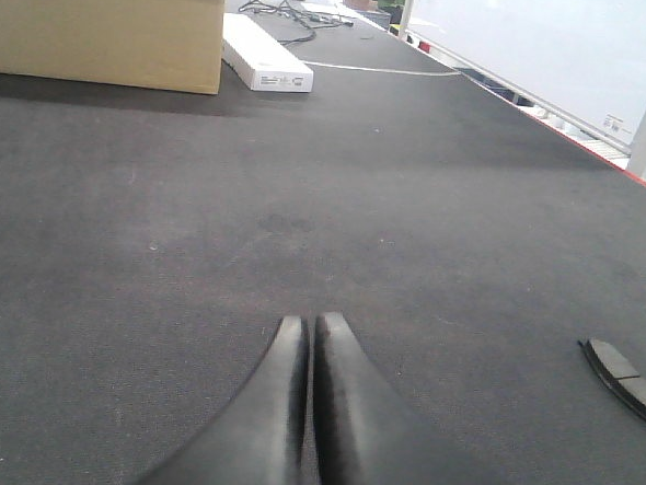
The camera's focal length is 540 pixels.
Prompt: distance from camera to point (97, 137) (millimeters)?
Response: 795 millimeters or so.

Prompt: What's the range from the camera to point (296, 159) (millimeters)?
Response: Depth: 850 millimeters.

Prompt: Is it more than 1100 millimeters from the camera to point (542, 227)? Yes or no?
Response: No

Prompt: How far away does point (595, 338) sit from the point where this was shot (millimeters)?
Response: The camera is 583 millimeters from point (595, 338).

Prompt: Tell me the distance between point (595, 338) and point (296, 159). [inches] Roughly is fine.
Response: Around 19 inches, point to point.

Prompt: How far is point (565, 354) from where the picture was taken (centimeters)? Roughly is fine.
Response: Around 55 centimeters.

